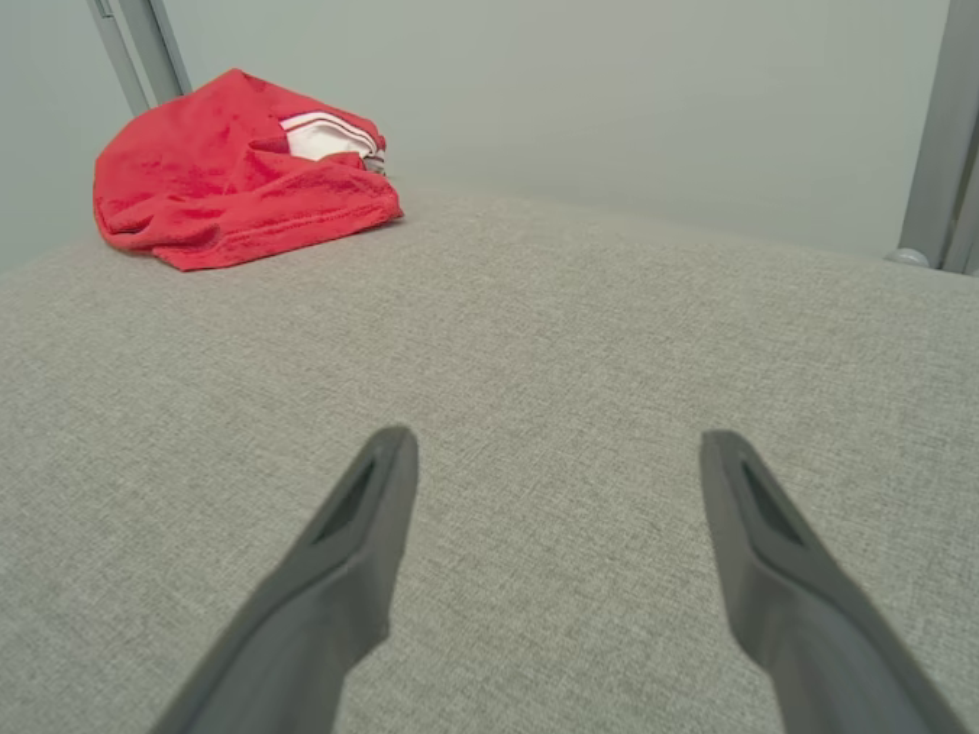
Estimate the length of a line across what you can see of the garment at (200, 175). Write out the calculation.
Real size ≈ 20.0 cm
Edge pixels: (95, 203), (376, 130)
Size in the image = √((376 - 95)² + (203 - 130)²) = 290 px
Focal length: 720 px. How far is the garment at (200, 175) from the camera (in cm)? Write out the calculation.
Depth = focal length × real size / size in the image = 720 × 20.0 / 290 = 49.7 cm
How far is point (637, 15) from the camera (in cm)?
63.9
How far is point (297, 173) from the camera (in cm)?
43.1
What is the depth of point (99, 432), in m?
0.295
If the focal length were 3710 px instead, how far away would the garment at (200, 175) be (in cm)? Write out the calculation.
Depth = focal length × real size / size in the image = 3710 × 20.0 / 290 = 255.9 cm
